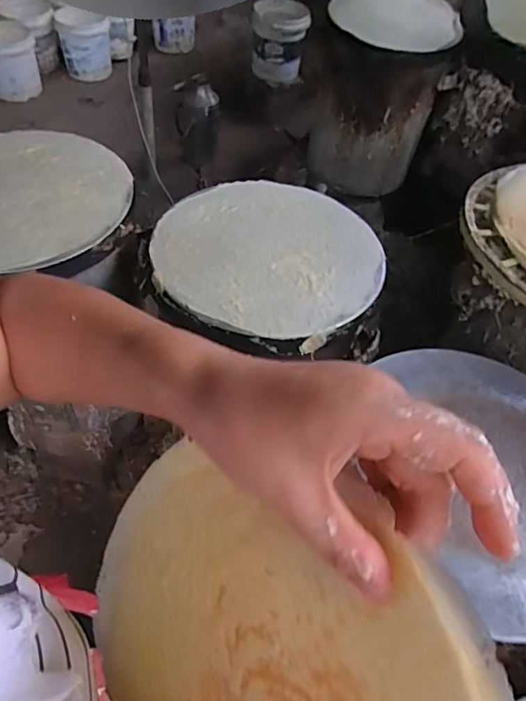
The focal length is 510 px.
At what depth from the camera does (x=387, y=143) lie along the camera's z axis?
163.9 cm

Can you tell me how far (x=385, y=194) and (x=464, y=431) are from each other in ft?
5.736

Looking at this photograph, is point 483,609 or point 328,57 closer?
point 483,609

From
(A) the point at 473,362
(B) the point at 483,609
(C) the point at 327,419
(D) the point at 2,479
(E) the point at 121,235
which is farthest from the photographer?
(D) the point at 2,479

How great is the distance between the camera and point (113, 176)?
0.900 meters

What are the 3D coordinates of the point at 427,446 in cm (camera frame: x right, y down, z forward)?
(5.5, 3.3, 17.1)

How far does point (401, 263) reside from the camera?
1.923 metres

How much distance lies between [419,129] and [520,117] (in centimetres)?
28.5

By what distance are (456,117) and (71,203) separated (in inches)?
49.33

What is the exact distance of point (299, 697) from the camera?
0.740ft

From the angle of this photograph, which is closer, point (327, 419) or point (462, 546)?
point (327, 419)

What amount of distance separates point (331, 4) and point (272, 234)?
101.8 centimetres

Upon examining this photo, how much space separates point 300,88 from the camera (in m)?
2.463

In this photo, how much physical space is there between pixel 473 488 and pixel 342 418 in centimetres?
5.0

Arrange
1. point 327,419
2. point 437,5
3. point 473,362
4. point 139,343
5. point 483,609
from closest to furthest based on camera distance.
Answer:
point 327,419 < point 139,343 < point 483,609 < point 473,362 < point 437,5

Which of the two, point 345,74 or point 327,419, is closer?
point 327,419

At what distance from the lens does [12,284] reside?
12.34 inches

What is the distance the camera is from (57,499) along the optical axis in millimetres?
1366

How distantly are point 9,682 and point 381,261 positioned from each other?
2.423ft

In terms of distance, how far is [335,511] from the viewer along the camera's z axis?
0.185 meters

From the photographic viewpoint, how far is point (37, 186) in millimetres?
869

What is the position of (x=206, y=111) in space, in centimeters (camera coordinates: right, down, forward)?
(-23.2, -97.0, 216.2)

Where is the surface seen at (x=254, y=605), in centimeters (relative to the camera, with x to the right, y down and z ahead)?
(-0.4, 13.0, 25.4)
